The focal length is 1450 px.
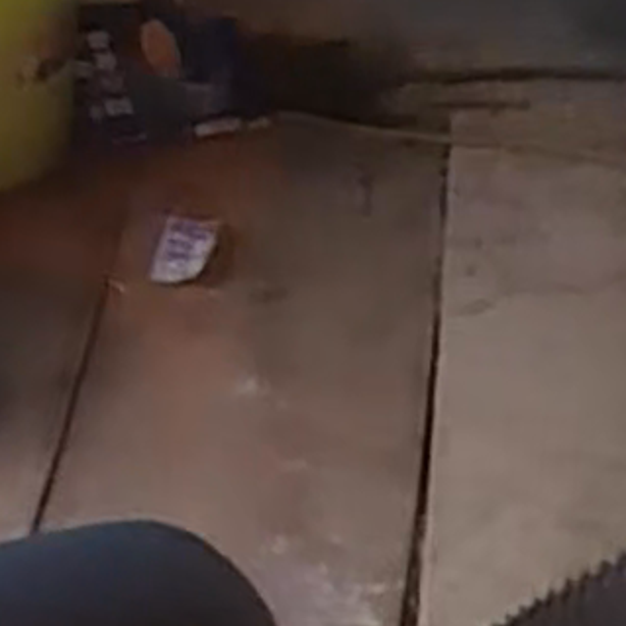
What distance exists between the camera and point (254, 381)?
1.15 metres

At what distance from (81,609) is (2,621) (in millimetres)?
34

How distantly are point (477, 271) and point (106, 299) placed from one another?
12.21 inches

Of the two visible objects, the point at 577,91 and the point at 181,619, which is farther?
the point at 577,91

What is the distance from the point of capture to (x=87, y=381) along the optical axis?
1.15 meters

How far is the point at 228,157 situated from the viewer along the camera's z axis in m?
1.29

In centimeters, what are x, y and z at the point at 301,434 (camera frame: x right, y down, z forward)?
(-0.9, 9.5, 113.0)

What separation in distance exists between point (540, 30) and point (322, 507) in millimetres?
512

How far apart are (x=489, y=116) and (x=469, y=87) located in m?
0.03

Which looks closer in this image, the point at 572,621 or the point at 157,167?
the point at 572,621

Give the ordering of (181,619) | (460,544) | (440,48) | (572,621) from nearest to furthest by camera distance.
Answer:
(572,621), (181,619), (460,544), (440,48)

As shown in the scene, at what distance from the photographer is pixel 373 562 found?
107.1 centimetres

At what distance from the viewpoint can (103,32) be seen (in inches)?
49.64

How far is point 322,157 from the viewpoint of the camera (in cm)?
130.0

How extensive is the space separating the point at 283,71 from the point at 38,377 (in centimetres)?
39.7

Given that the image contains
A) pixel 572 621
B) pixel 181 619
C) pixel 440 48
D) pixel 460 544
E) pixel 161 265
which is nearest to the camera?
pixel 572 621

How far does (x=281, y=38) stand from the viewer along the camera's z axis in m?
1.34

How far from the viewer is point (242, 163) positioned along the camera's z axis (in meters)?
1.29

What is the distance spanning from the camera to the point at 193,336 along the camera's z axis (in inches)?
46.36

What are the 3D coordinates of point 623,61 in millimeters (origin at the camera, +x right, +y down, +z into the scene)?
(278, -225, 1372)

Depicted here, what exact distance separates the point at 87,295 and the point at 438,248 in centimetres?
30.4

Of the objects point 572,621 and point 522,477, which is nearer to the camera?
point 572,621

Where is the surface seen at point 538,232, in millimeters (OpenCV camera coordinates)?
(193, -68, 1291)
